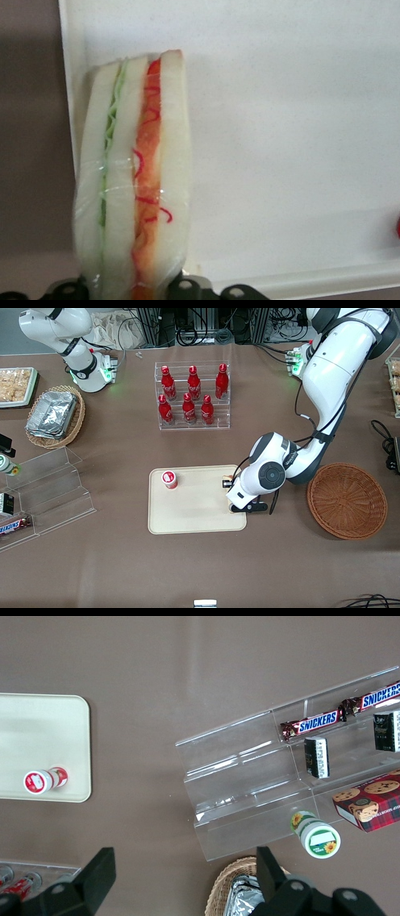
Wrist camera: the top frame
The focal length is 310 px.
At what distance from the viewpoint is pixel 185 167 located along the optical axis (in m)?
0.123

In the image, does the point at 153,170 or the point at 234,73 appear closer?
the point at 153,170

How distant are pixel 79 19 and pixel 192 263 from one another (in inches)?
7.32

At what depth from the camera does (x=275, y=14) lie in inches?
7.41

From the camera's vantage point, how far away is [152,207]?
0.114 metres

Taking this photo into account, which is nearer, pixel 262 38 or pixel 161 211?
pixel 161 211

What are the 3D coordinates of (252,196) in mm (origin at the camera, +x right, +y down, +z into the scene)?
(38, 35, 231)

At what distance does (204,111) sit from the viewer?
20.0cm

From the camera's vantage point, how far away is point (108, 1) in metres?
0.166

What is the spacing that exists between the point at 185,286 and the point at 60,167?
0.128 m

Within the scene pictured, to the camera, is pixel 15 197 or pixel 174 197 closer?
pixel 174 197

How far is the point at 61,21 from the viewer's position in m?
0.164

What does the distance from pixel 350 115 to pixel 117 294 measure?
194mm

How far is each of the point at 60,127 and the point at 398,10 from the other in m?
0.223

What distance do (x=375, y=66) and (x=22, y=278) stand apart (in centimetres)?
28.8

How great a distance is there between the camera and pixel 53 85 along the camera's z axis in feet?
0.580

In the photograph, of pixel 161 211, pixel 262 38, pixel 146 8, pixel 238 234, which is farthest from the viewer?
pixel 238 234

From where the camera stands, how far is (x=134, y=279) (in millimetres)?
105

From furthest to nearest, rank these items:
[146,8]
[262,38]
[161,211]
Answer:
[262,38]
[146,8]
[161,211]

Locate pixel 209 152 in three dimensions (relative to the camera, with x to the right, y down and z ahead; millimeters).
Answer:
(6, 2, 211)

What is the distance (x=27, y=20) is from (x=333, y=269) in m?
0.294

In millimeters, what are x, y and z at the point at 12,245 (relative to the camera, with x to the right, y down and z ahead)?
(-130, 66, 207)

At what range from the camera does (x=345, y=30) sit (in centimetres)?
20.1
